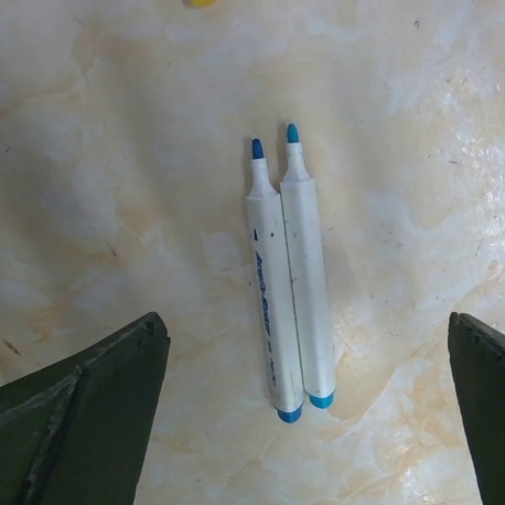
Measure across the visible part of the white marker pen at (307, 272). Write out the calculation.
True span ≈ 11.0 cm
Edge pixels: (290, 124), (323, 407)
Apparent span = √((323 − 290)² + (407 − 124)²) = 285 px
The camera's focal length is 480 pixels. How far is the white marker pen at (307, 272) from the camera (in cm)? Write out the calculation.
Distance = focal length × true span / apparent span = 480 × 11.0 / 285 = 18.5 cm
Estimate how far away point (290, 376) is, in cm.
18.6
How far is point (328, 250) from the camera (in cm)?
18.7
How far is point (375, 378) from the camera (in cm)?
20.4
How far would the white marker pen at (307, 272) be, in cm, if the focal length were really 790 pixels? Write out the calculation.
Distance = focal length × true span / apparent span = 790 × 11.0 / 285 = 30.5 cm
